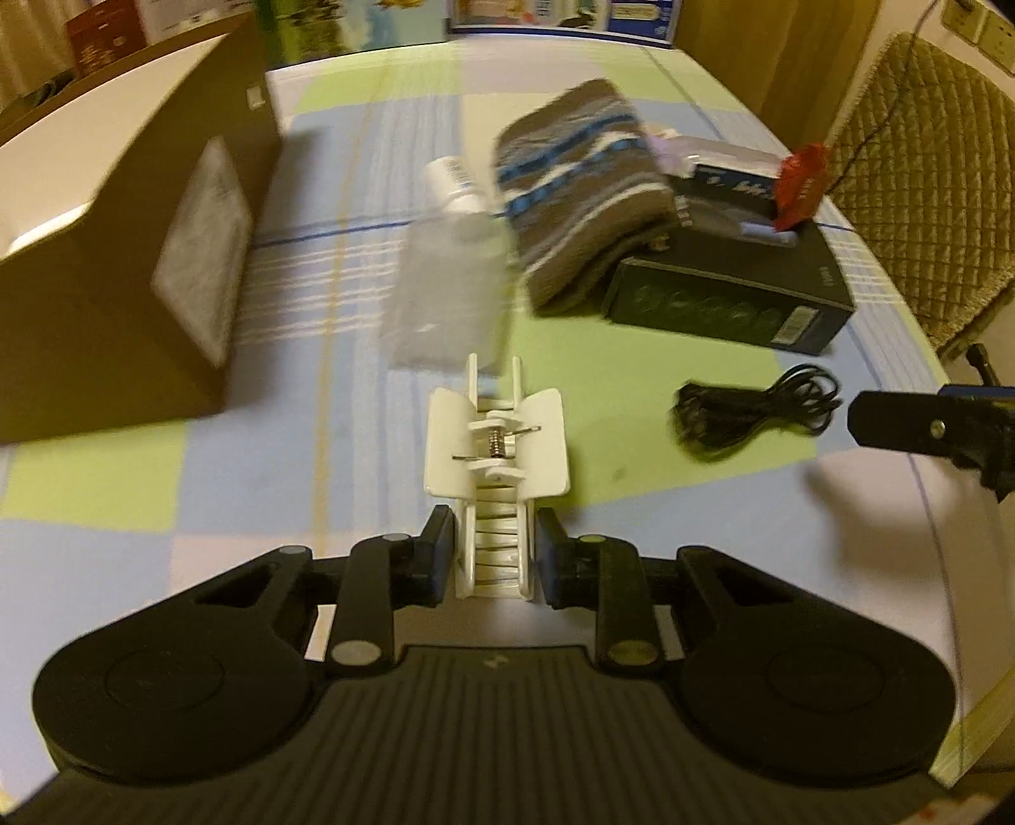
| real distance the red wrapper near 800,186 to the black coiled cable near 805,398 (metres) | 0.107 |
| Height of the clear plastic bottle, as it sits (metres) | 0.023 |
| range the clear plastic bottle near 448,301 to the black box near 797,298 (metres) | 0.171 |
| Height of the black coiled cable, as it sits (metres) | 0.019 |
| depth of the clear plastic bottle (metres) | 0.227 |
